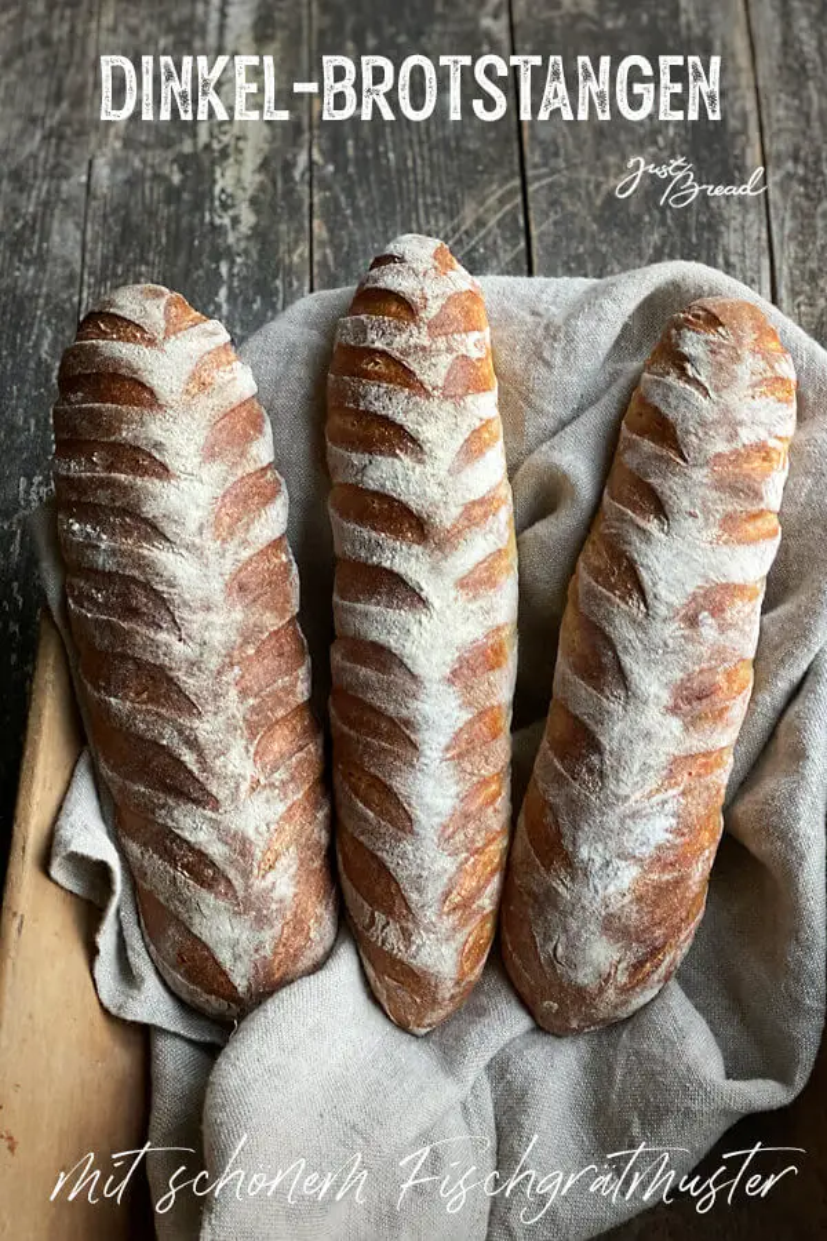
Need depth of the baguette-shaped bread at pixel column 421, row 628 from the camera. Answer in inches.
30.1 inches.

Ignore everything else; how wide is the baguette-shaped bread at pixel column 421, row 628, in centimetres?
6.9 centimetres.

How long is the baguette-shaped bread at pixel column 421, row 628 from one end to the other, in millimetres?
310 millimetres.

